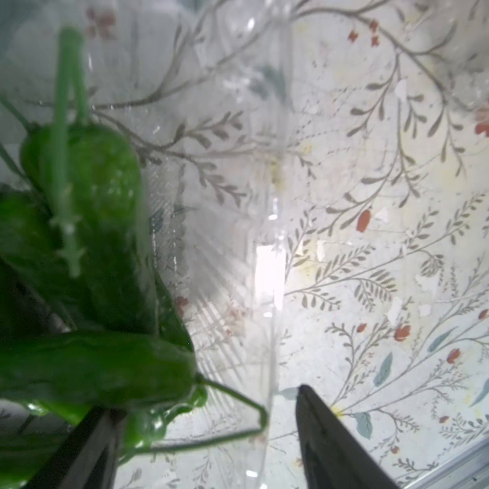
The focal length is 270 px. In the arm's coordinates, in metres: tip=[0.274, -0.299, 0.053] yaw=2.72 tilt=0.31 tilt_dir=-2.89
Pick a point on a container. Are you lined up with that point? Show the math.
Container: pixel (187, 63)
Where the gripper would land: (187, 336)
Offset right in the image ≈ 0.001 m
Offset up in the image ≈ 0.106 m
Image right, in the arm's axes = (cos(yaw), sin(yaw)) = (cos(2.72), sin(2.72)) = (-0.912, 0.409)
Image up, in the arm's axes = (-sin(yaw), cos(yaw)) = (-0.409, -0.912)
Move = offset right * image right + offset up * image up = 0.001 * (-0.912, 0.409) + 0.106 * (-0.409, -0.912) = (-0.044, -0.096) m
New position = tip + move = (0.274, -0.299) + (-0.044, -0.096) = (0.230, -0.395) m
Distance to move = sqrt((-0.044)^2 + (-0.096)^2) = 0.106 m
Lined up (within 0.02 m)? 0.106 >= 0.02, so no
